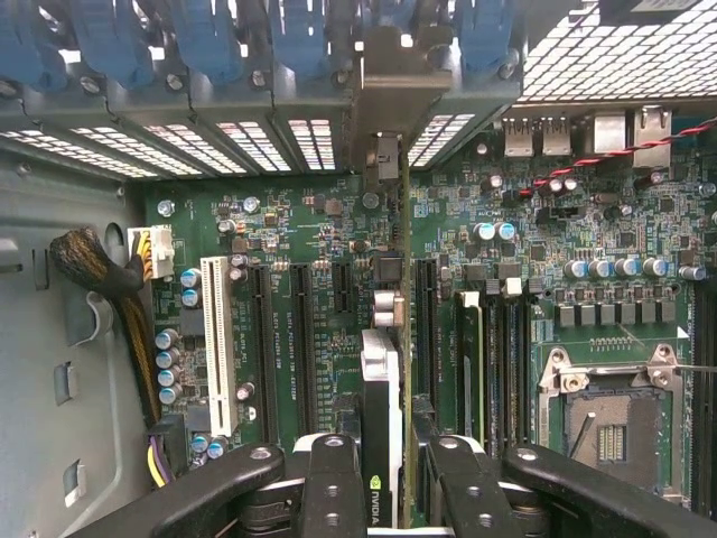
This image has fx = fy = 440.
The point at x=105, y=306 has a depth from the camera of 7.0 inches.
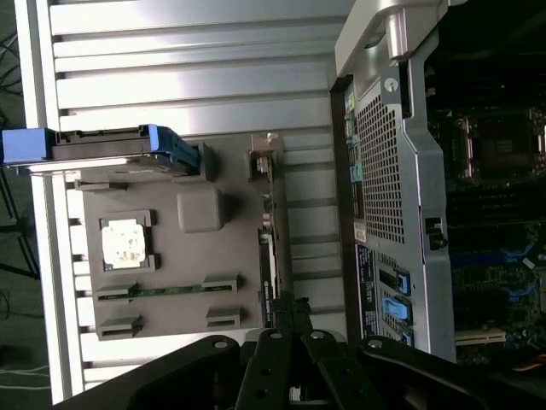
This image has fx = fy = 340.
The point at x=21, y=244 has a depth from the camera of 45.8 inches.
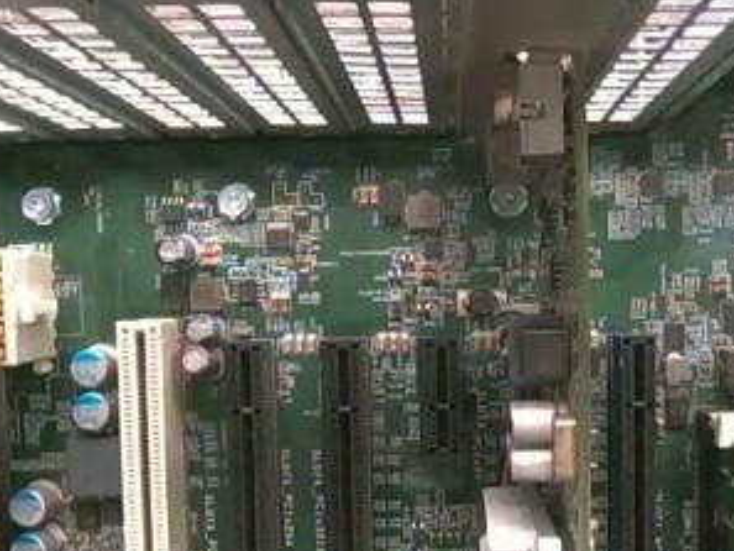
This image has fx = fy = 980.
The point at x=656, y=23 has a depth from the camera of 4.9 inches.
